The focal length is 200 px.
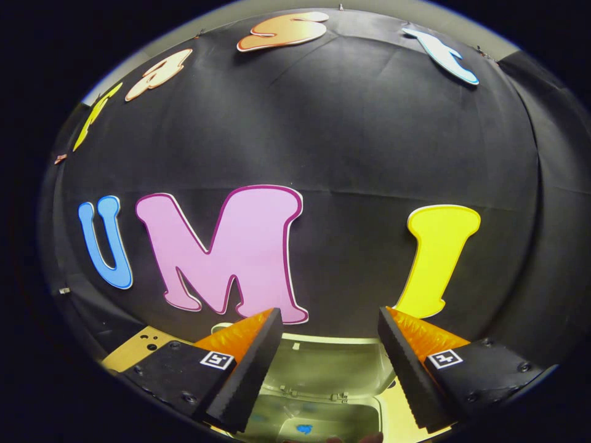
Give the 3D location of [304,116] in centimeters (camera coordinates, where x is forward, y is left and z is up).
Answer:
(25.4, -0.6, 17.5)

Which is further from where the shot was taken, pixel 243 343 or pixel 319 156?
pixel 319 156

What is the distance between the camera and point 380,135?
24.2 centimetres

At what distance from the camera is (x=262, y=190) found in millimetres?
278

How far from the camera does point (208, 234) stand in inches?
12.06

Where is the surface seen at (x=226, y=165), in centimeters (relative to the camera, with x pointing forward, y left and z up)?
(27.9, 10.7, 9.5)

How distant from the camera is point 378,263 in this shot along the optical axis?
0.287m

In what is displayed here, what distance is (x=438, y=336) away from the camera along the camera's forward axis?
0.232 ft

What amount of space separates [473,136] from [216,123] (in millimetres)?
445

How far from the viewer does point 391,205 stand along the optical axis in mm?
261

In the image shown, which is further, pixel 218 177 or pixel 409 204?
pixel 218 177

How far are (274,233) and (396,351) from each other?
0.239 m

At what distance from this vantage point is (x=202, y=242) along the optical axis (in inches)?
12.25

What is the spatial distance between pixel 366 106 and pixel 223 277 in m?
0.392

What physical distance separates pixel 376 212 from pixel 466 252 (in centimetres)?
21.2

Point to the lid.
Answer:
(329, 366)

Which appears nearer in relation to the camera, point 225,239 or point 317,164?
point 317,164

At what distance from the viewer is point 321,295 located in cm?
31.5
